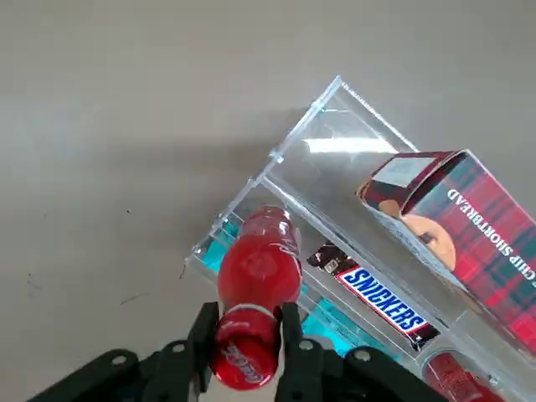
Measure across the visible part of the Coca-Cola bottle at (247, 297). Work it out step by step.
Physical span ≈ 4.1 cm
Endpoints: (219, 296), (296, 300)
Span in pixels = √((296 − 219)² + (300 − 296)²) = 77 px
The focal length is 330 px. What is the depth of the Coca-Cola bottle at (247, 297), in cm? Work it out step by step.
Depth = focal length × physical span ÷ span in pixels = 330 × 4.1 ÷ 77 = 17.6 cm
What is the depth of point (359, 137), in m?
0.212
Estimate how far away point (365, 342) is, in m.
0.373
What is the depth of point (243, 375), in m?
0.124
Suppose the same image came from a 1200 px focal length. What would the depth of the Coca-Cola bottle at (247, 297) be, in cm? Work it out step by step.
Depth = focal length × physical span ÷ span in pixels = 1200 × 4.1 ÷ 77 = 63.9 cm
